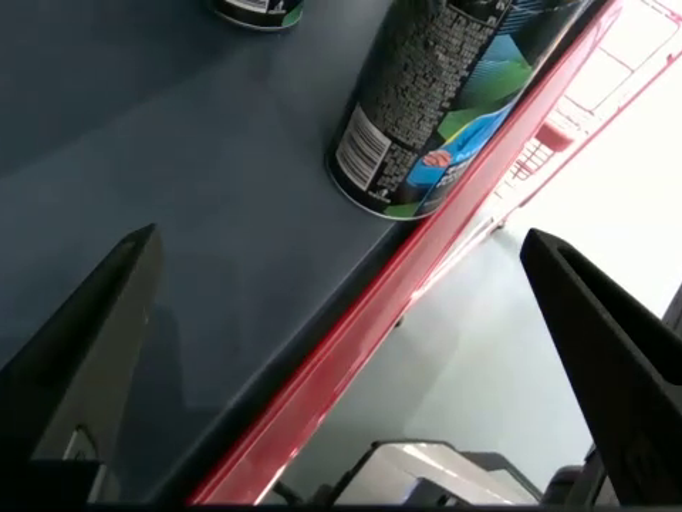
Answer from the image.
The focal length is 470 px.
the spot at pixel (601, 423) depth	94 mm
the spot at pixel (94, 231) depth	182 mm
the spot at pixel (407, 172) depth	205 mm
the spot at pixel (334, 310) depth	200 mm
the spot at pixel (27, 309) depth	159 mm
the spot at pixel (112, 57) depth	233 mm
